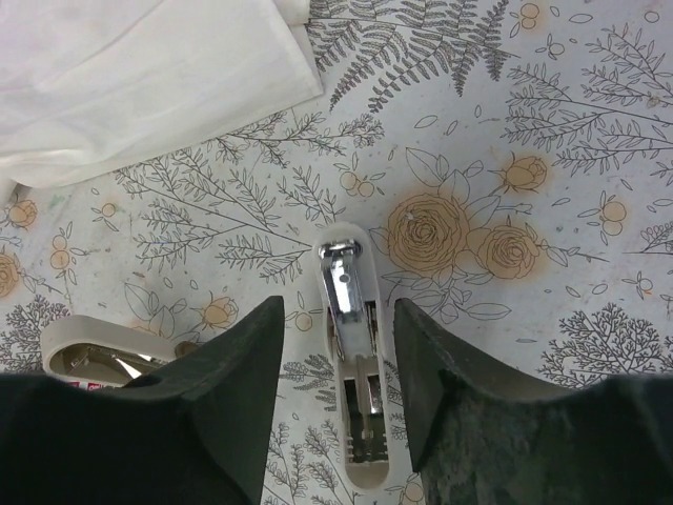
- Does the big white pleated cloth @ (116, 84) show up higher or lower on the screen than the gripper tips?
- higher
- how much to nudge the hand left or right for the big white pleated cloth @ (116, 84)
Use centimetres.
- left by 11.3 centimeters
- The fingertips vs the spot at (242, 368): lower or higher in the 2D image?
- higher
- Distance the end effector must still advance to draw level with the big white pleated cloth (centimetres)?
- 11.8 centimeters
